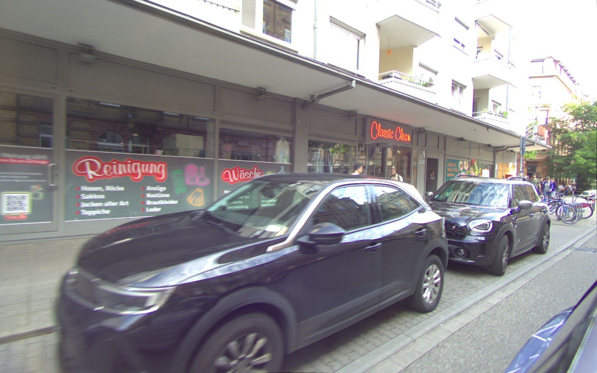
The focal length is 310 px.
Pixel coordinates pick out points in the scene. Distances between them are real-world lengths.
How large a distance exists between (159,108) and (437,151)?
40.0 feet

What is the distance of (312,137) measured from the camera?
9.22 metres

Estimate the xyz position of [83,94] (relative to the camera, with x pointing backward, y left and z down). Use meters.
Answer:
(-5.66, 3.87, -1.57)

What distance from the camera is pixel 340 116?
10.0 meters

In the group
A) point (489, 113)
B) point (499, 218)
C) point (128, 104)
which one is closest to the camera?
point (499, 218)

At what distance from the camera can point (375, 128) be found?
36.0 ft

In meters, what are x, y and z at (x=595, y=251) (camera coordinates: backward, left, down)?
(-6.97, -6.79, 1.49)

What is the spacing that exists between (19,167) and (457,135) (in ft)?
53.5

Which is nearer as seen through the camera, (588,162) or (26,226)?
(26,226)

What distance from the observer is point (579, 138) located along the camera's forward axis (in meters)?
39.2

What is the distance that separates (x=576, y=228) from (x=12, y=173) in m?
15.1

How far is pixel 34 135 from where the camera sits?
10318 mm

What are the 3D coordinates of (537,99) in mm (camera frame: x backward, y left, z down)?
(-41850, -32906, -10942)

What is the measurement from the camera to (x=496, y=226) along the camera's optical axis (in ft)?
16.1

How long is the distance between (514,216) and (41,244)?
7.93 m

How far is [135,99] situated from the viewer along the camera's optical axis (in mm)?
6185

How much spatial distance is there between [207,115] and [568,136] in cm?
4932

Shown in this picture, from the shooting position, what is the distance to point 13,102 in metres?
9.98

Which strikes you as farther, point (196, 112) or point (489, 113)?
point (489, 113)

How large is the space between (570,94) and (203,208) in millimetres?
64085

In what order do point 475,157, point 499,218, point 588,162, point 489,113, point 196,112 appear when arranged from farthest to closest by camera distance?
point 588,162
point 475,157
point 489,113
point 196,112
point 499,218

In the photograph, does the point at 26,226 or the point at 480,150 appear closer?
the point at 26,226

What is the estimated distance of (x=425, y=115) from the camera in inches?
445
